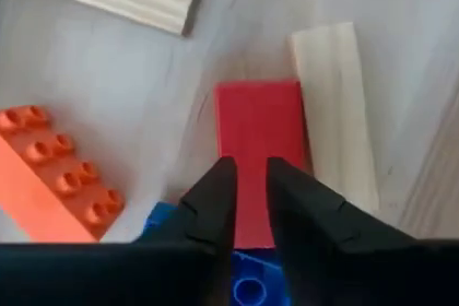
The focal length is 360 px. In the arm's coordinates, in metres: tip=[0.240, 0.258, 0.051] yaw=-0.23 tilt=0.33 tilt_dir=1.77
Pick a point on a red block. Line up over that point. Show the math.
Red block: at (261, 149)
Where the gripper would land: (250, 167)
Gap right in the picture ≈ 0.003 m
Gap up in the picture ≈ 0.006 m
Picture right, in the arm's axes = (cos(yaw), sin(yaw)) = (cos(-0.23), sin(-0.23)) = (0.974, -0.228)
Picture up, in the arm's axes = (-sin(yaw), cos(yaw)) = (0.228, 0.974)
Move = gap right * picture right + gap up * picture up = 0.003 * (0.974, -0.228) + 0.006 * (0.228, 0.974) = (0.004, 0.005) m
Goal = tip + move = (0.240, 0.258) + (0.004, 0.005) = (0.244, 0.263) m
Length of the move = sqrt(0.004^2 + 0.005^2) = 0.006 m
Lined up already (within 0.02 m)? 0.006 < 0.02, so yes
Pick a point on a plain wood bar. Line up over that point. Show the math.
Plain wood bar: at (334, 109)
Where the gripper would land: (250, 167)
Gap right in the picture ≈ 0.031 m
Gap up in the picture ≈ 0.018 m
Picture right, in the arm's axes = (cos(yaw), sin(yaw)) = (cos(-0.23), sin(-0.23)) = (0.974, -0.228)
Picture up, in the arm's axes = (-sin(yaw), cos(yaw)) = (0.228, 0.974)
Move = gap right * picture right + gap up * picture up = 0.031 * (0.974, -0.228) + 0.018 * (0.228, 0.974) = (0.034, 0.010) m
Goal = tip + move = (0.240, 0.258) + (0.034, 0.010) = (0.274, 0.268) m
Length of the move = sqrt(0.034^2 + 0.010^2) = 0.035 m
Lined up already (within 0.02 m)? 0.035 >= 0.02, so no
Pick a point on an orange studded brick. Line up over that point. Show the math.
Orange studded brick: at (36, 172)
Where the gripper would land: (250, 167)
Gap right in the picture ≈ -0.079 m
Gap up in the picture ≈ -0.003 m
Picture right, in the arm's axes = (cos(yaw), sin(yaw)) = (cos(-0.23), sin(-0.23)) = (0.974, -0.228)
Picture up, in the arm's axes = (-sin(yaw), cos(yaw)) = (0.228, 0.974)
Move = gap right * picture right + gap up * picture up = -0.079 * (0.974, -0.228) + (-0.003) * (0.228, 0.974) = (-0.078, 0.015) m
Goal = tip + move = (0.240, 0.258) + (-0.078, 0.015) = (0.162, 0.273) m
Length of the move = sqrt((-0.078)^2 + 0.015^2) = 0.079 m
Lined up already (within 0.02 m)? 0.079 >= 0.02, so no
